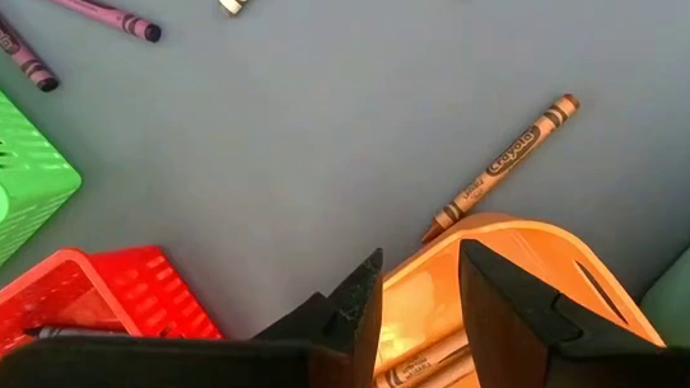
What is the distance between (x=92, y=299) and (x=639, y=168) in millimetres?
275

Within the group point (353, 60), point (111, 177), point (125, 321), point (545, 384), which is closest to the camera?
point (545, 384)

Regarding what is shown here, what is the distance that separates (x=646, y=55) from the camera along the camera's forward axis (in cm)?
16.6

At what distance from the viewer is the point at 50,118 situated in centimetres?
21.4

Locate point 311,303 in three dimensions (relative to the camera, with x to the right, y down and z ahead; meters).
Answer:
(-0.006, 0.019, 0.072)

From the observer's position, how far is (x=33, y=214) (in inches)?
7.61

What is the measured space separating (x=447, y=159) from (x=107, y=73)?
16.8 cm

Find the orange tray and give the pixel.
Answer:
[574, 270]

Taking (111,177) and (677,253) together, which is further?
(111,177)

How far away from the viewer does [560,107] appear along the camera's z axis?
0.169 metres

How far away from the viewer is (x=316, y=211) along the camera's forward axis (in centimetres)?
20.1

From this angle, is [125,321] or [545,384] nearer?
[545,384]

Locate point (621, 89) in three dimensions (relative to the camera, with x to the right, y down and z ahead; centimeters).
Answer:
(12.0, -4.5, 16.9)

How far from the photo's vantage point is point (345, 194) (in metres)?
0.197

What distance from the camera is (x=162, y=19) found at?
0.644ft

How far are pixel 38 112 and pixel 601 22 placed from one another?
268 millimetres

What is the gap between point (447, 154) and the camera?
0.612ft

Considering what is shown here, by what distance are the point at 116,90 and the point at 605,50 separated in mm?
226
